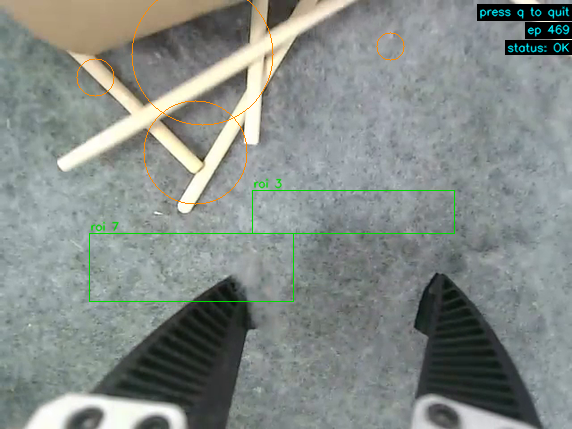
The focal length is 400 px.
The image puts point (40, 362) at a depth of 6 inches.
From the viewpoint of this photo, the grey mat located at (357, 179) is 7 inches away.
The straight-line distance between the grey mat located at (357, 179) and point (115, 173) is 4 inches.
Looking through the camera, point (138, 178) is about 6 inches away.
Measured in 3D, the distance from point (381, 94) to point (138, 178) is 4 inches.
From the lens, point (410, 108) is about 7 inches away.
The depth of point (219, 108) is 6 inches.
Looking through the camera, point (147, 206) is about 6 inches away.
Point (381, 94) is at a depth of 7 inches.
